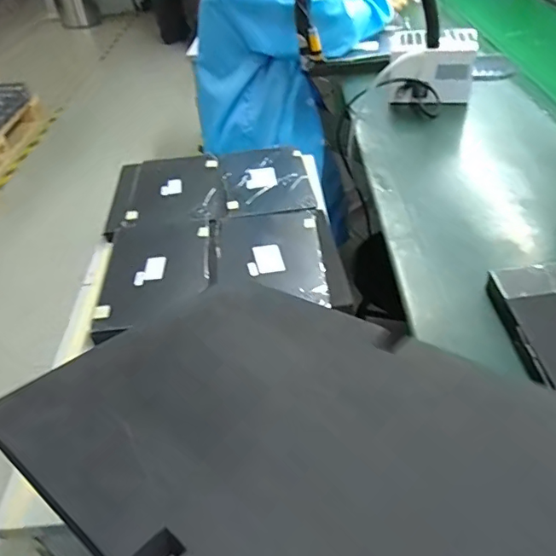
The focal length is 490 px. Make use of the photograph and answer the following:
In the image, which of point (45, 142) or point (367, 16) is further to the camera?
point (45, 142)

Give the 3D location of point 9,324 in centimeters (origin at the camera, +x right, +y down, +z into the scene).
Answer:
(-91.6, 15.9, 167.2)

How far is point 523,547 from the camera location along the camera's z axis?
0.273 meters

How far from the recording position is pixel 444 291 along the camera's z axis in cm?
57.4

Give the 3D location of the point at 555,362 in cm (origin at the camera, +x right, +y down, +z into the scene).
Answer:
(26.7, 8.2, 47.1)

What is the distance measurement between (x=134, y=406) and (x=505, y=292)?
1.362ft

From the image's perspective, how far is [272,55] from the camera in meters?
1.160

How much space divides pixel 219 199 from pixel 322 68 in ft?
1.489

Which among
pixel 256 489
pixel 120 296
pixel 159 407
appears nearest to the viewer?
pixel 256 489

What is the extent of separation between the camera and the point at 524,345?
1.616ft

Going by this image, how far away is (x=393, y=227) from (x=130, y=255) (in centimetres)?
43.6

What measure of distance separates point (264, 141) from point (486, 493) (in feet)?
3.558

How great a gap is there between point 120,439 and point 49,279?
5.319 ft

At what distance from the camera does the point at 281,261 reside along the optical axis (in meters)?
0.795

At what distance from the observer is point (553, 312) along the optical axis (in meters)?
0.509

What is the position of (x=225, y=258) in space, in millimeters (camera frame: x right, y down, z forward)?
(-85, -31, 790)

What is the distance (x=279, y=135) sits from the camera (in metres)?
1.256

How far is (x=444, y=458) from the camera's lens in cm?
30.8

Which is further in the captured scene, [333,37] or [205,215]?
[333,37]

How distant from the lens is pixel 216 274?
75.4 cm

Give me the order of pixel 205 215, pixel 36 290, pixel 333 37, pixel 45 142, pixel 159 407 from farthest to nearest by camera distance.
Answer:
pixel 45 142, pixel 36 290, pixel 333 37, pixel 205 215, pixel 159 407

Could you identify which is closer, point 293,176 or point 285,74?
point 293,176

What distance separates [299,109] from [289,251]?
63.2cm
